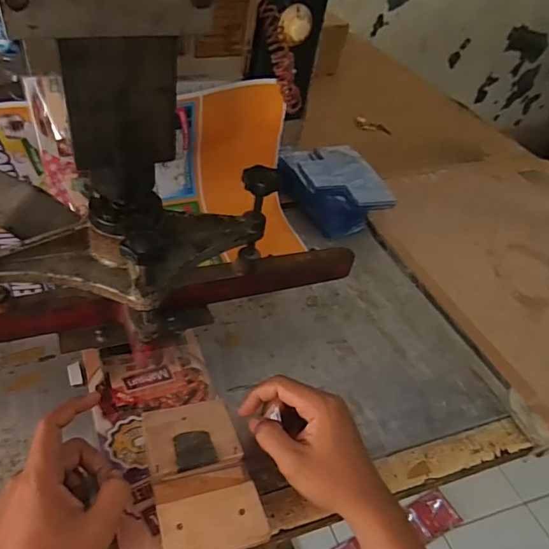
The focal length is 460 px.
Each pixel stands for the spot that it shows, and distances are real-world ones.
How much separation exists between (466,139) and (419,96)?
17.6cm

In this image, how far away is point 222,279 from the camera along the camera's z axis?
0.464 m

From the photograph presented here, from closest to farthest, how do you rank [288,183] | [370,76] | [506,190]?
[288,183] → [506,190] → [370,76]

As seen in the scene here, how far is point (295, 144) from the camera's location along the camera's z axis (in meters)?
0.866

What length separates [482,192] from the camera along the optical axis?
821 mm

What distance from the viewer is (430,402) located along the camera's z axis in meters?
0.498

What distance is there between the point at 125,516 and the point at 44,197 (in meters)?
0.300

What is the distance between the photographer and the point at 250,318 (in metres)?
0.540

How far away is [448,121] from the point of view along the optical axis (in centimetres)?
107.2

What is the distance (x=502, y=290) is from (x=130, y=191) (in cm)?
51.9

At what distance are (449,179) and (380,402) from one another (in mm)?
505

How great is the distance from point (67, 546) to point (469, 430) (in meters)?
0.395

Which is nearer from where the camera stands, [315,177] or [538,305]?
[538,305]

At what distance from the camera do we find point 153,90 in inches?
11.74

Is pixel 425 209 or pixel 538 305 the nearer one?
pixel 538 305

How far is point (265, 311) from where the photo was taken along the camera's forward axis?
552mm

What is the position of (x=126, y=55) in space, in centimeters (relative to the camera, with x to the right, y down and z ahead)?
(-8.9, -12.7, 27.8)

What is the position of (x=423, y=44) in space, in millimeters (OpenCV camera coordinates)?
(585, -919, 2089)

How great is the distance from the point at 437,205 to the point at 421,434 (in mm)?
421

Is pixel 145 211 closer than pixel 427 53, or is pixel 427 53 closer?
pixel 145 211

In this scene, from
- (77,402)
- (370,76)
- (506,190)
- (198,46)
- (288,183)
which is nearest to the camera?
(77,402)

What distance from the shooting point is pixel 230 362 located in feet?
1.598

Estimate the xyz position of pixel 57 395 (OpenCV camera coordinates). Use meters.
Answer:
(-0.213, 0.118, 0.417)
